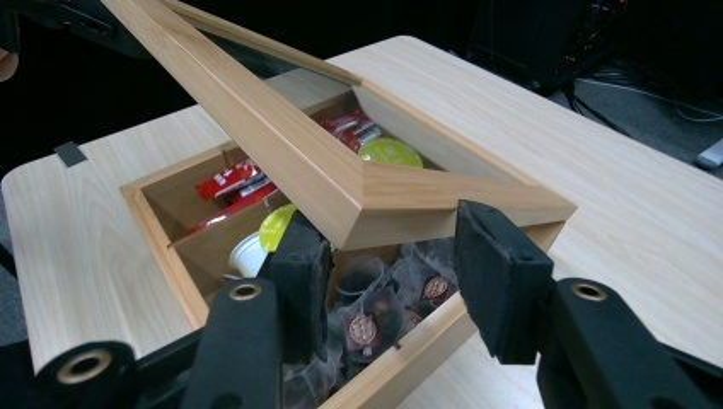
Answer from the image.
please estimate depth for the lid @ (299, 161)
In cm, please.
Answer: 9.3
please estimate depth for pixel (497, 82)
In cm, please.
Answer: 53.6
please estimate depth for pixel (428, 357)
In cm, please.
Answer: 21.3
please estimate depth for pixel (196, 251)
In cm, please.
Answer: 25.2
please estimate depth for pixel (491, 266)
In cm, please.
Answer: 7.7
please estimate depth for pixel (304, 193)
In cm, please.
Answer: 9.3
